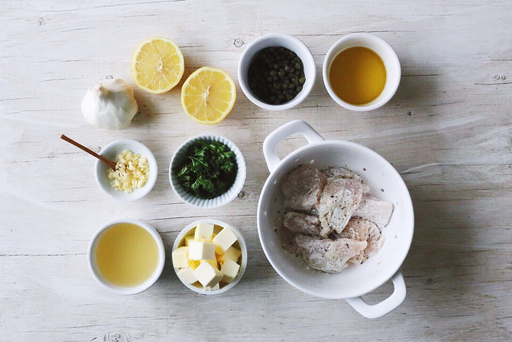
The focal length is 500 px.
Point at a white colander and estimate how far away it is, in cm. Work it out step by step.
Location: (380, 190)
Endpoints: (288, 122), (386, 311)
Span in pixels = √((386 - 288)² + (311 - 122)²) = 213 px
Real span ≈ 22.7 cm
Depth = focal length · real span / span in pixels = 500 · 22.7 / 213 = 53.3 cm
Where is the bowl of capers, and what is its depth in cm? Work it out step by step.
Location: (277, 71)
Endpoints: (238, 77), (315, 66)
Span in pixels = √((315 - 238)² + (77 - 66)²) = 78 px
Real span ≈ 8.8 cm
Depth = focal length · real span / span in pixels = 500 · 8.8 / 78 = 56.4 cm
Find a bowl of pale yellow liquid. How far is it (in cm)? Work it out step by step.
Location: (361, 72)
Endpoints: (343, 37), (378, 107)
Span in pixels = √((378 - 343)² + (107 - 37)²) = 78 px
Real span ≈ 8.9 cm
Depth = focal length · real span / span in pixels = 500 · 8.9 / 78 = 57.1 cm
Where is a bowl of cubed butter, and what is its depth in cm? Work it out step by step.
Location: (209, 256)
Endpoints: (181, 230), (237, 282)
Span in pixels = √((237 - 181)² + (282 - 230)²) = 76 px
Real span ≈ 8.5 cm
Depth = focal length · real span / span in pixels = 500 · 8.5 / 76 = 55.9 cm
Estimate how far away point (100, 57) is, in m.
0.605
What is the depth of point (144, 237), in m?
0.587
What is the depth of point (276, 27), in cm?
59.6
